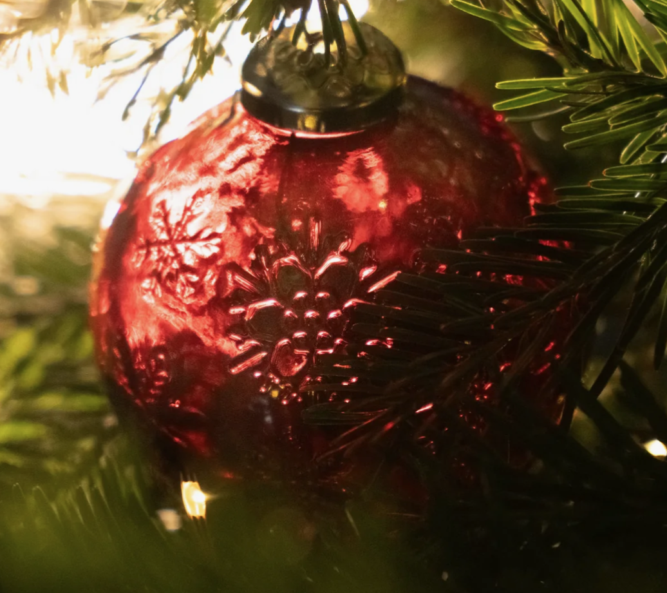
Give me the range from the camera to the christmas ornament. Report lengths in cm. Number only.
Answer: 15.2
I'm trying to tell which is farther from the camera, the point at 23,452 or the point at 575,359.
Answer: point at 23,452
What's the depth of the metal ornament cap in this frame in cm? Number only.
Answer: 15.6
How far off is the point at 17,448 from whoever took this picture in cm? Number only.
Answer: 16.5
What's the depth of the point at 87,49 in this frame in cm? Number only.
Answer: 16.9
How far is the metal ornament cap at 320,85 to the point at 17,448 in cm? Number only.
Answer: 8.1
